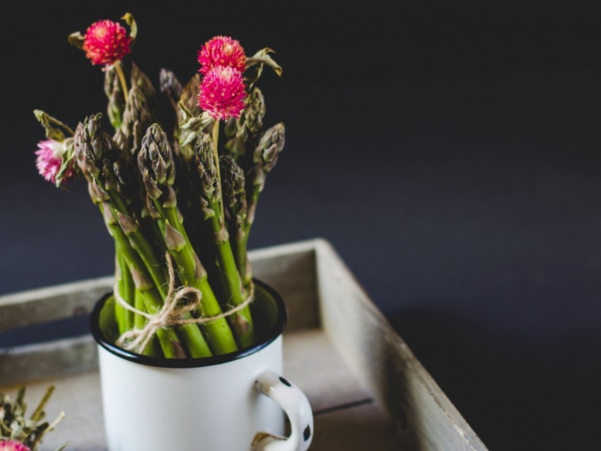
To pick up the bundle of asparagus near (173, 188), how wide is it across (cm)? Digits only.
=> 9.4
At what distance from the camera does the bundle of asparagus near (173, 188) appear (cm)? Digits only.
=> 48.1
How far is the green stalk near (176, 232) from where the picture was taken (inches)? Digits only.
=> 18.6
